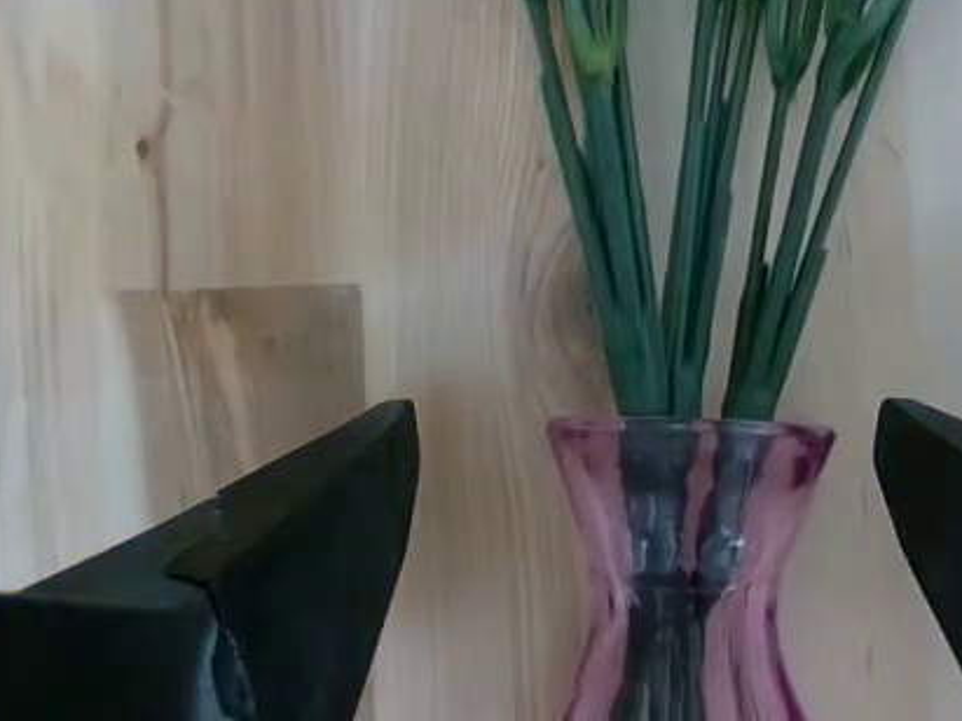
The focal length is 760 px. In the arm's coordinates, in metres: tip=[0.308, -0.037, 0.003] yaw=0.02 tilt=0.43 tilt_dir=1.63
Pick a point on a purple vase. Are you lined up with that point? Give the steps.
Purple vase: pixel (689, 490)
Spot straight below the gripper: (648, 439)
Offset right in the picture ≈ 0.005 m
Offset up in the picture ≈ -0.006 m
Picture right, in the arm's axes = (cos(yaw), sin(yaw)) = (cos(0.02), sin(0.02)) = (1.000, 0.020)
Picture up, in the arm's axes = (-sin(yaw), cos(yaw)) = (-0.020, 1.000)
Move = offset right * picture right + offset up * picture up = 0.005 * (1.000, 0.020) + (-0.006) * (-0.020, 1.000) = (0.005, -0.006) m
Goal = tip + move = (0.308, -0.037) + (0.005, -0.006) = (0.313, -0.043) m
Length of the move = sqrt(0.005^2 + (-0.006)^2) = 0.008 m
Lined up (within 0.02 m)? 0.008 < 0.02, so yes
